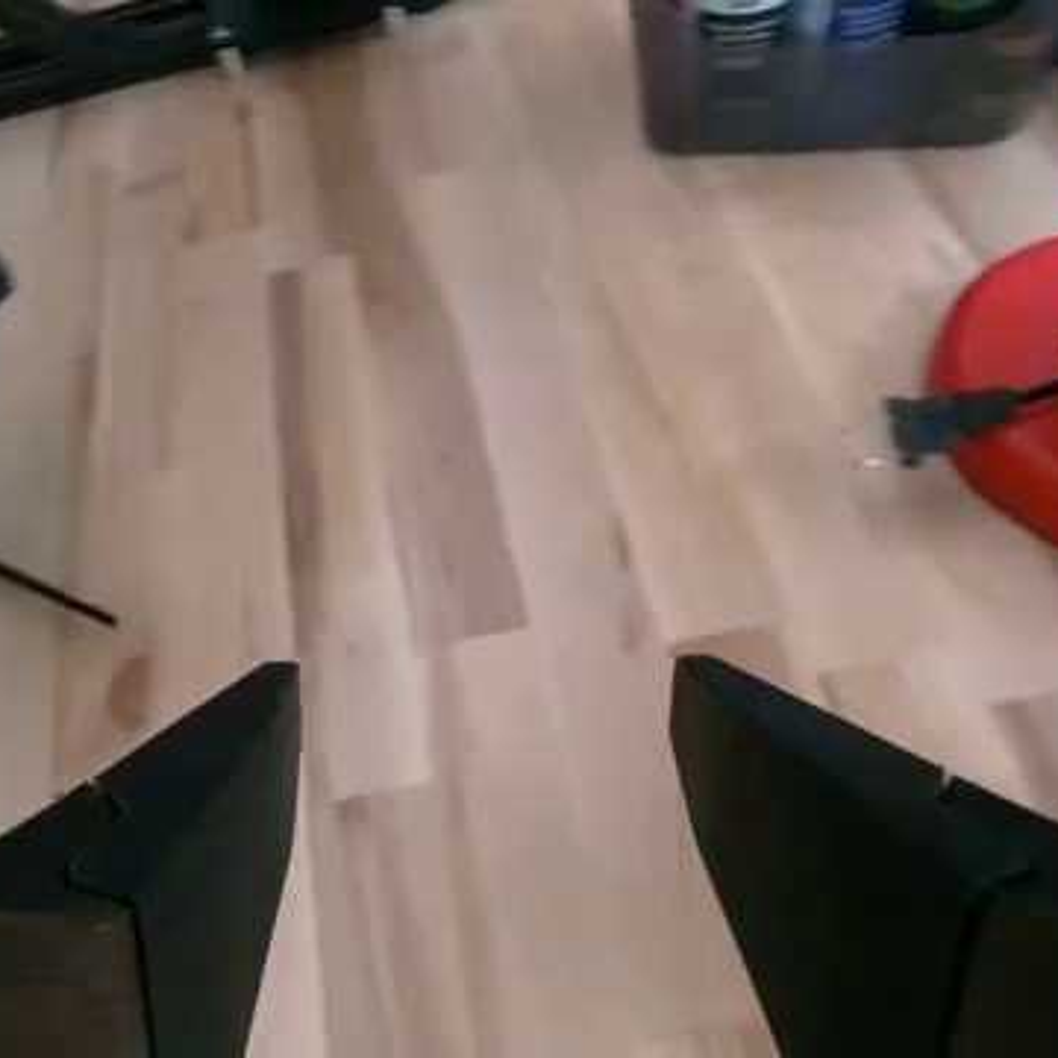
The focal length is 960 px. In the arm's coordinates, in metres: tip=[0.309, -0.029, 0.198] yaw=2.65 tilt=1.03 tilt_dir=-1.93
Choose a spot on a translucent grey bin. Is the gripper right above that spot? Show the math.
Translucent grey bin: pixel (918, 89)
Spot straight below the gripper: (602, 1026)
Offset right in the picture ~ 0.185 m
Offset up in the picture ~ 0.364 m
Picture right, in the arm's axes = (cos(yaw), sin(yaw)) = (cos(2.65), sin(2.65)) = (-0.882, 0.472)
Picture up, in the arm's axes = (-sin(yaw), cos(yaw)) = (-0.472, -0.882)
Move = offset right * picture right + offset up * picture up = 0.185 * (-0.882, 0.472) + 0.364 * (-0.472, -0.882) = (-0.335, -0.234) m
Goal = tip + move = (0.309, -0.029) + (-0.335, -0.234) = (-0.026, -0.263) m
Distance to move = sqrt((-0.335)**2 + (-0.234)**2) = 0.409 m
Lined up (within 0.02 m)? 0.409 >= 0.02, so no
